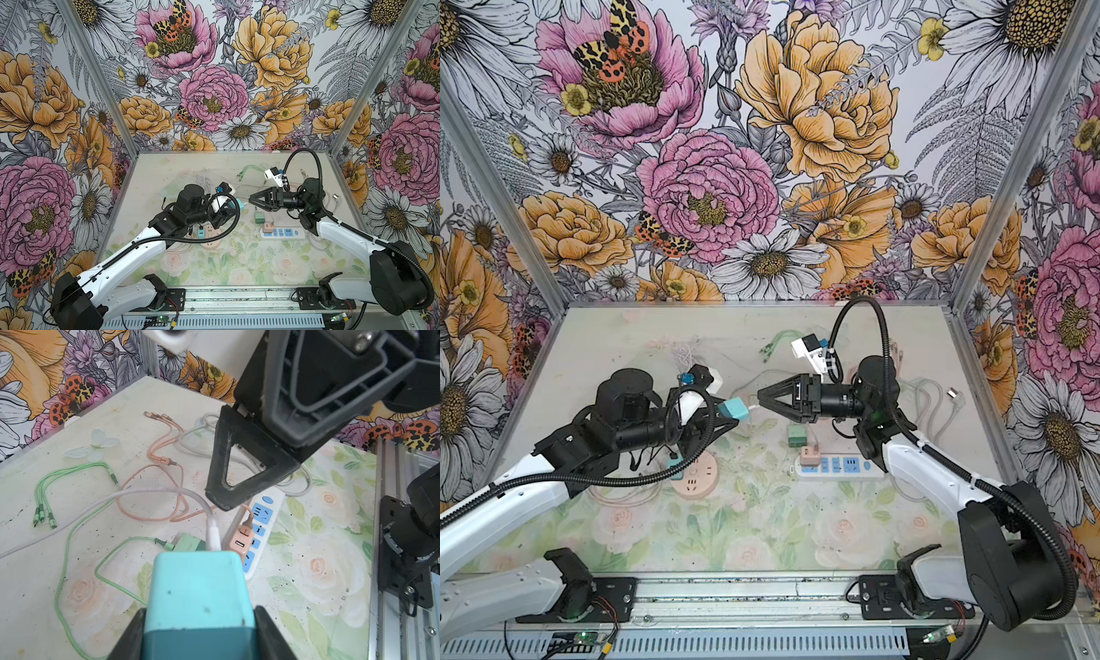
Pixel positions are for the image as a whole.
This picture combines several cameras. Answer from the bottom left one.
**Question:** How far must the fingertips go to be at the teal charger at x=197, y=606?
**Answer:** ~0.016 meters

